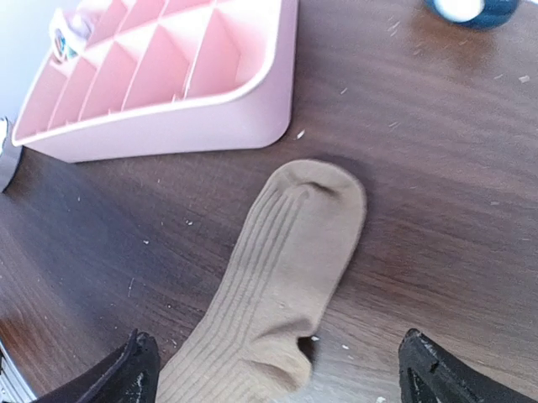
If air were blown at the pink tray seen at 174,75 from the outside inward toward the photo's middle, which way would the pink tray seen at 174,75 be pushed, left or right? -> right
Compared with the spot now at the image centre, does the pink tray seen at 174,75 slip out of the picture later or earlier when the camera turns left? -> later
